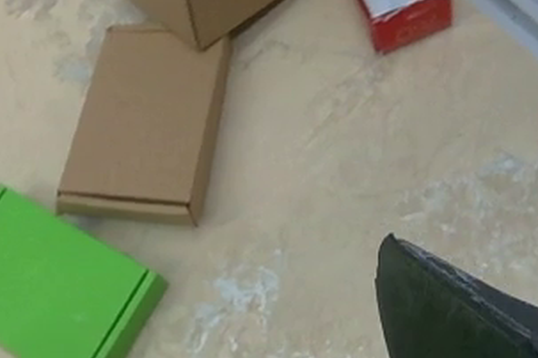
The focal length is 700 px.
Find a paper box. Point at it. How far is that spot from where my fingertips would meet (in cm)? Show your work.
Where the fingertips would meet: at (170, 254), depth: about 14.9 cm
Paper box: at (66, 302), depth: about 40.2 cm
Ahead = object depth - fingertip depth = 40.2 - 14.9 = 25.3 cm
Right of the fingertips: about -6.2 cm
Down from the fingertips: about 5.8 cm
Total distance = sqrt(ahead^2 + right^2 + down^2) = sqrt(25.3^2 + (-6.2)^2 + 5.8^2) = 26.7 cm
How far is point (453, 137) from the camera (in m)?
0.398
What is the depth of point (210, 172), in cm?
43.5
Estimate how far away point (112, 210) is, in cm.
40.6
